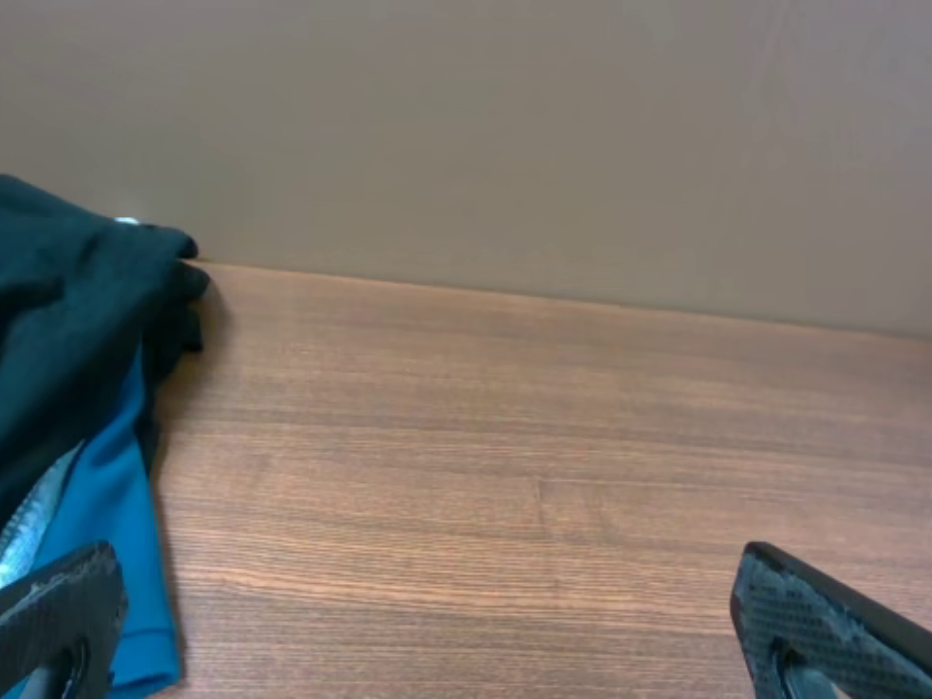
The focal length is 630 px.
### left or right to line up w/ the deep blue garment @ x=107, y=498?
My answer: left.

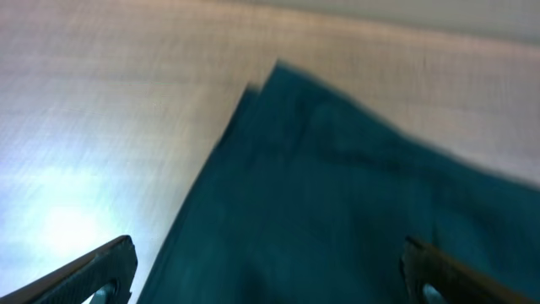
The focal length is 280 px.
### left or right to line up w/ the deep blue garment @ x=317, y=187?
My answer: right.

